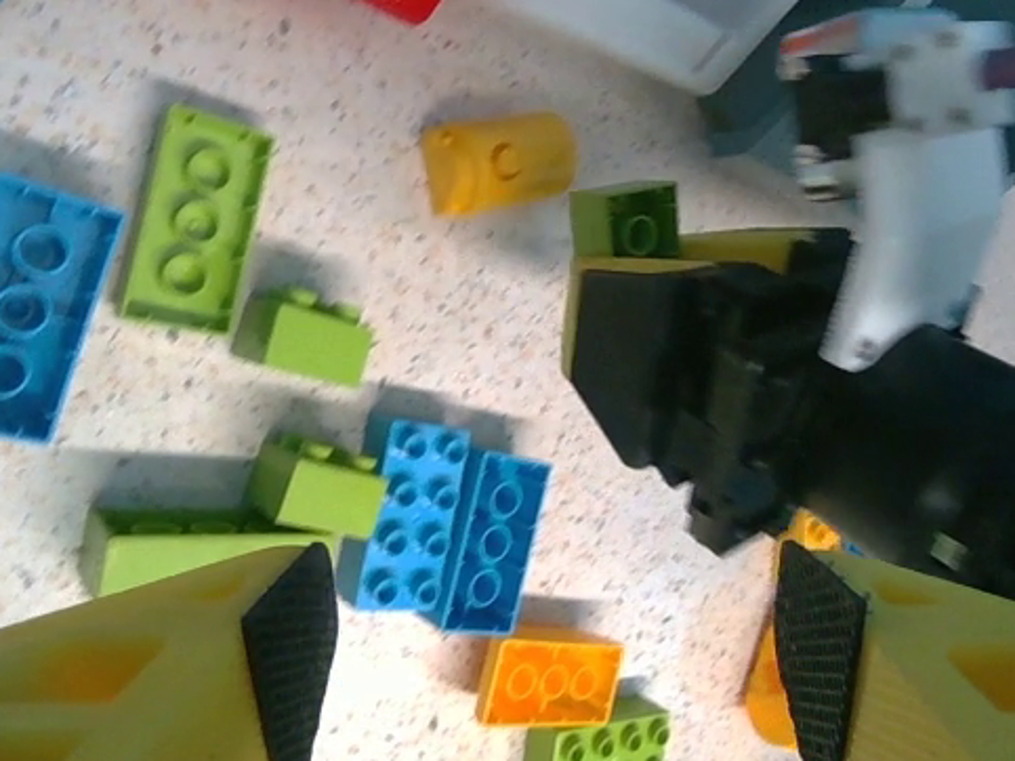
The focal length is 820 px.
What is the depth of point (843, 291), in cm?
20.3
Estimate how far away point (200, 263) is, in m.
0.241
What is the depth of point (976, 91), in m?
0.152
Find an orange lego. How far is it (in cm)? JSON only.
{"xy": [549, 680], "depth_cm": 31.6}
